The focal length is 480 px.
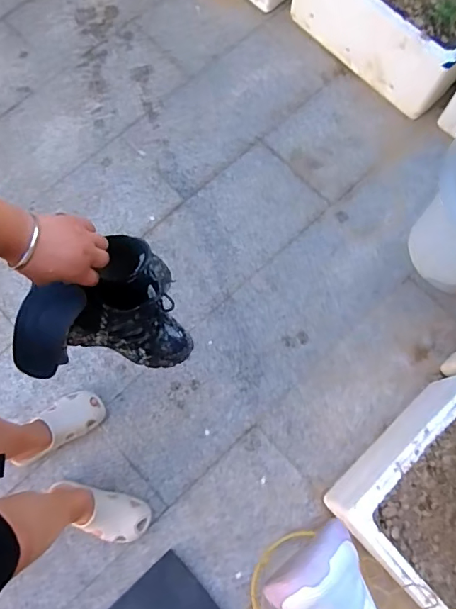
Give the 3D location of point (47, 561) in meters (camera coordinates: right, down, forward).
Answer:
(-0.452, 0.645, 1.179)

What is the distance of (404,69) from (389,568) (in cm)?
132.6

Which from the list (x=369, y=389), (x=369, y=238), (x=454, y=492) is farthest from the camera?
(x=369, y=238)

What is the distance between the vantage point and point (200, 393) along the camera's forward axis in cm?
127.8

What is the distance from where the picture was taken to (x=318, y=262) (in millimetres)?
1395

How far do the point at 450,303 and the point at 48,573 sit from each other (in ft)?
4.213

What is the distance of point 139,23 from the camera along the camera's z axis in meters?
1.590

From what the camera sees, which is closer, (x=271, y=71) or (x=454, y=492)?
(x=454, y=492)

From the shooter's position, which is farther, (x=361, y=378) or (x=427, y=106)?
(x=427, y=106)

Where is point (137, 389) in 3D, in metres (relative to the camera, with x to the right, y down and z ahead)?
(-0.245, 0.232, 1.280)

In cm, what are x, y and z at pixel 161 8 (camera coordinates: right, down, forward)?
(-22.3, -96.8, 161.2)

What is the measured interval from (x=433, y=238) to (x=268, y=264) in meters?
0.440

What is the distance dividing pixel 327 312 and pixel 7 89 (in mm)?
1199

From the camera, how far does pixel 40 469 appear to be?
4.005ft

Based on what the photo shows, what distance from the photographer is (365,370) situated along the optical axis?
131.4 centimetres

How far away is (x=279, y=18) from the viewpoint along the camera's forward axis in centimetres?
163.4

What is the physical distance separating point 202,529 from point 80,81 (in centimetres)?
136.7

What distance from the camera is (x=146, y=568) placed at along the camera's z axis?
1.170m

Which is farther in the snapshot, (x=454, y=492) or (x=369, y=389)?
(x=369, y=389)

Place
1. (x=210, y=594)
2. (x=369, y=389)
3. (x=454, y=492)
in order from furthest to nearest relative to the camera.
(x=369, y=389) → (x=210, y=594) → (x=454, y=492)

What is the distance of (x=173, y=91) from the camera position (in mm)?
1523

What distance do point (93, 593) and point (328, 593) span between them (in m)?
0.981

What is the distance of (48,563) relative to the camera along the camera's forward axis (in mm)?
1176
